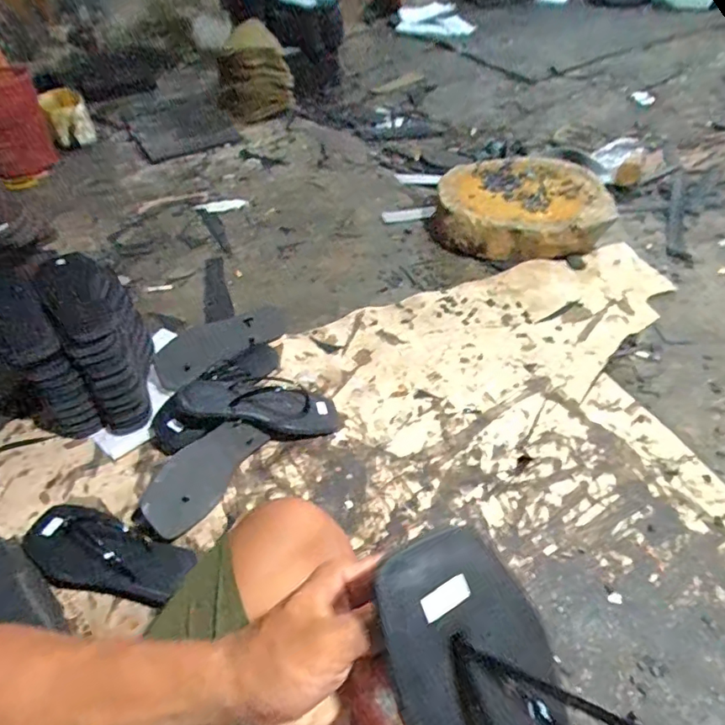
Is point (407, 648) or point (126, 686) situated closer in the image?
point (407, 648)

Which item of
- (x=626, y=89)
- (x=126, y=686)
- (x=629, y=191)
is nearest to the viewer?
(x=126, y=686)

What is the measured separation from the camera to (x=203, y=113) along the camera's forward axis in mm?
1606

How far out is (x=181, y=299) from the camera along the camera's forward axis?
1.065 meters

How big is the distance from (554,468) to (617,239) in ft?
1.984

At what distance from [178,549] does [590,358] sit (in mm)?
698

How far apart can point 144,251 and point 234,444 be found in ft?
2.418

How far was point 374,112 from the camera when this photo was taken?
5.523 ft

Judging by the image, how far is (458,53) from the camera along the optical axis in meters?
1.893

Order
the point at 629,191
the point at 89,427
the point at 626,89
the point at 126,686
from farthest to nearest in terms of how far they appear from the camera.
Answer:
the point at 626,89 > the point at 629,191 > the point at 89,427 > the point at 126,686

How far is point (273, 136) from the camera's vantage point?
4.952ft

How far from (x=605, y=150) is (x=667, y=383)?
2.696ft

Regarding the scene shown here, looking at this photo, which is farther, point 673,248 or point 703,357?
point 673,248

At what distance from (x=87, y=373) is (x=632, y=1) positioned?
2.467 m

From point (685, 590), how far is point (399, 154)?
4.193ft

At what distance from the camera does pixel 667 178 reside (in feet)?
3.944

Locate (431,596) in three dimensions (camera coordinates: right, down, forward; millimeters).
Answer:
(34, 116, 247)

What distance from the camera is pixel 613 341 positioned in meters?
0.868

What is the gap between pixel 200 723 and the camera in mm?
273

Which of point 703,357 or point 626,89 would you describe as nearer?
point 703,357

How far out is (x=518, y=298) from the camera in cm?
94.0

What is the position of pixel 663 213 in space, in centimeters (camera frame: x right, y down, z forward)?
(66.8, -33.1, 110.7)

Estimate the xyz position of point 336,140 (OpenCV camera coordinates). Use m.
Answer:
(-0.076, -0.637, 1.432)
